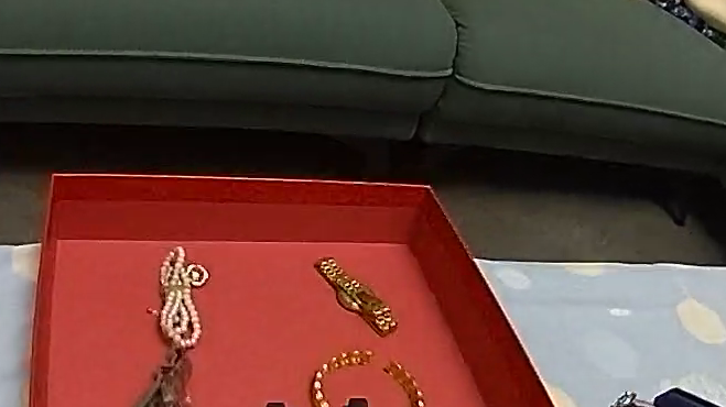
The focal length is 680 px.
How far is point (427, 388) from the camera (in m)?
0.371
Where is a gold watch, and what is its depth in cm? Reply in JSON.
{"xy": [358, 298], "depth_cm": 40.5}
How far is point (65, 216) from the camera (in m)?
0.383
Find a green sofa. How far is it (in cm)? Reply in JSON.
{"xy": [187, 14], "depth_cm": 81.5}
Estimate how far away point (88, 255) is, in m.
0.390
